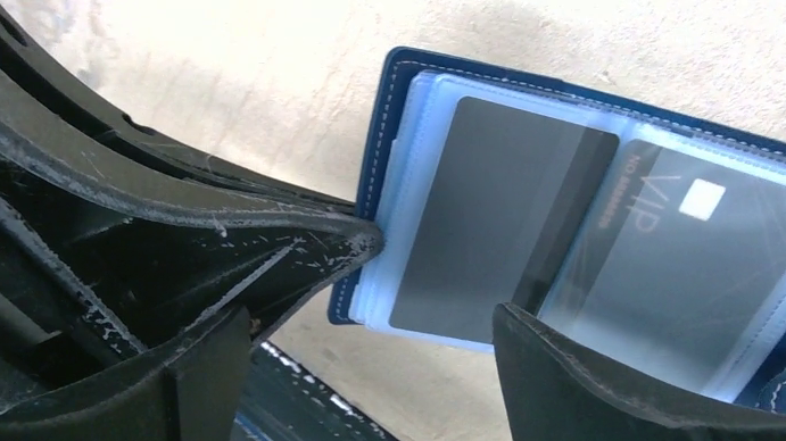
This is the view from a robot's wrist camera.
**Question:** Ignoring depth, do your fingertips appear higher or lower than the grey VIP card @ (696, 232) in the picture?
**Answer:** lower

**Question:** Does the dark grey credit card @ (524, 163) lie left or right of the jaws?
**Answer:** right

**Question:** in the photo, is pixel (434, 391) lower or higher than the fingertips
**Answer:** lower

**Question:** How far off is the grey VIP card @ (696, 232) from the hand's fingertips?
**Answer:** 10.2 cm

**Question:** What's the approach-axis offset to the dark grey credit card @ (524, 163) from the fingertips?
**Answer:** 4.0 cm

